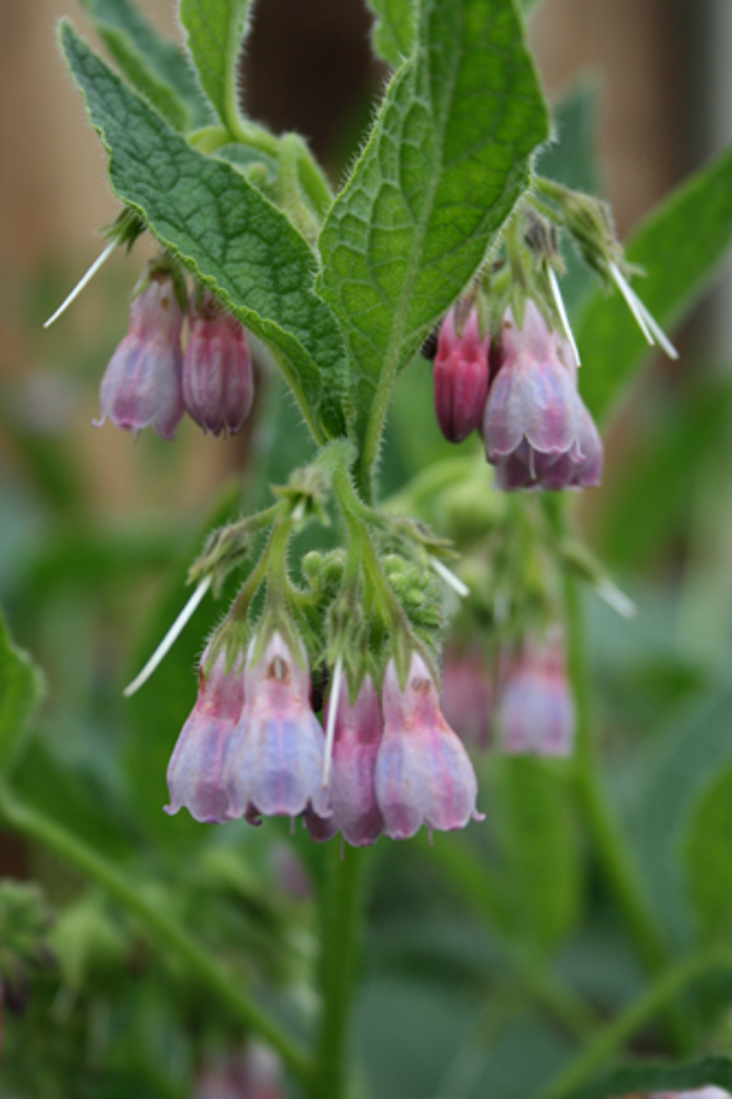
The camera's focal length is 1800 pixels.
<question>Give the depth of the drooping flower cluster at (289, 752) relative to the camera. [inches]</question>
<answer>Roughly 5.8 inches.</answer>
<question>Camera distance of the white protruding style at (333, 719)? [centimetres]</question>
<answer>Roughly 15.2 centimetres.</answer>
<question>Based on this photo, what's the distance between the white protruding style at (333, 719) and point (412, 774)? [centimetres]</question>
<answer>Roughly 0.8 centimetres.</answer>
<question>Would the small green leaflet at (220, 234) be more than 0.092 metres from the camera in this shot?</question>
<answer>Yes.</answer>
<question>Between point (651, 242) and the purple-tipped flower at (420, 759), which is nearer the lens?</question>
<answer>The purple-tipped flower at (420, 759).</answer>
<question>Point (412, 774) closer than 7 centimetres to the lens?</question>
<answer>No.</answer>
